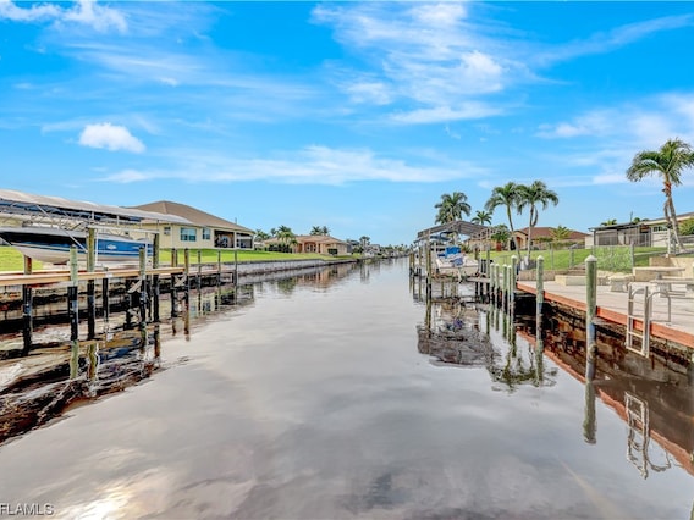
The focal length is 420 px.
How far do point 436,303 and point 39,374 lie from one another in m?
17.1

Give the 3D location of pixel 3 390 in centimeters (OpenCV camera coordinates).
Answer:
(-655, 249, 823)

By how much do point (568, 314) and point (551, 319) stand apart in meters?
0.72

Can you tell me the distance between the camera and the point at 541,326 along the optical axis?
15011 mm

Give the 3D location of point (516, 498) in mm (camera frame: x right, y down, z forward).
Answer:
(1857, 2616, 4496)

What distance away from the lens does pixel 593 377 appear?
8942 mm

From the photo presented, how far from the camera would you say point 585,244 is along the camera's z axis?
45.8m

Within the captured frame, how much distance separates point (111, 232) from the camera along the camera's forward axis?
865 inches

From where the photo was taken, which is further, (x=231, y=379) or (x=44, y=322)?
(x=44, y=322)

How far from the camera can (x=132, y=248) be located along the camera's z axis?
22.2 meters

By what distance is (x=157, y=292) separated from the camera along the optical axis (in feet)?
58.2

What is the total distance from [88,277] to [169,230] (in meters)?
36.1

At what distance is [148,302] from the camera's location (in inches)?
805

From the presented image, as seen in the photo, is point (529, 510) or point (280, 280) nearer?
point (529, 510)

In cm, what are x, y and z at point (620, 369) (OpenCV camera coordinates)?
(638, 255, 948)

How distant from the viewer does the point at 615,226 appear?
41.0m

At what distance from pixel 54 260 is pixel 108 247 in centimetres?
255

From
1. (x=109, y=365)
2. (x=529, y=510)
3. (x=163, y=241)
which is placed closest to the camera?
(x=529, y=510)

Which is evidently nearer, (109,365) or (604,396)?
(604,396)

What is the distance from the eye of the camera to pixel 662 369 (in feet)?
30.5

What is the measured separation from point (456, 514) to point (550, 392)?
4.68 metres

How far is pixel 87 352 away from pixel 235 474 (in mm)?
8222

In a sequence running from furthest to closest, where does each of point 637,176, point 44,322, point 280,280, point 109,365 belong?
point 280,280, point 637,176, point 44,322, point 109,365
